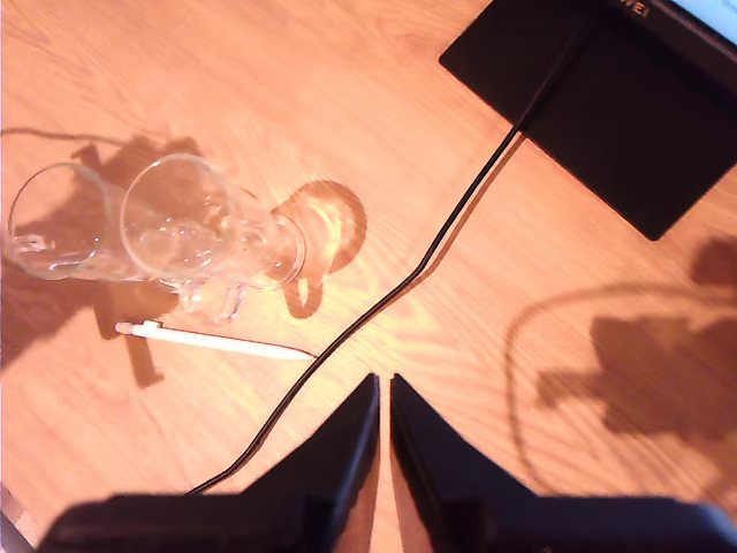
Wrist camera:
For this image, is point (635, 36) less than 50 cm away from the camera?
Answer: yes
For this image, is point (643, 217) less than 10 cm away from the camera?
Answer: no
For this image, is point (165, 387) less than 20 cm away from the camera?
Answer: no
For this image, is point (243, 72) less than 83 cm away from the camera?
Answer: yes
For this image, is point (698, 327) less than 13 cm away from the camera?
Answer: no
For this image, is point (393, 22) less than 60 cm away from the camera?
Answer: yes
